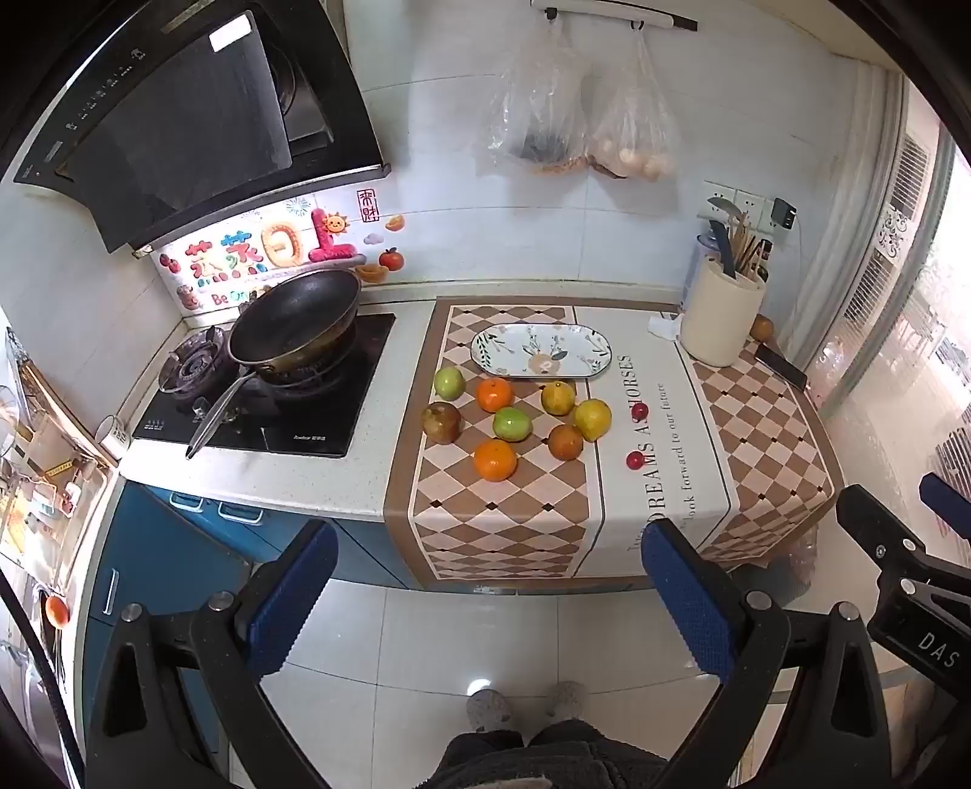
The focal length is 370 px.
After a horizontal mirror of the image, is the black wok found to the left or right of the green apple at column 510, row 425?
right
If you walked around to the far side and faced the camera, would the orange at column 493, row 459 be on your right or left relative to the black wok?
left
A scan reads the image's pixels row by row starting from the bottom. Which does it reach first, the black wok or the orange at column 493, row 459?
the orange
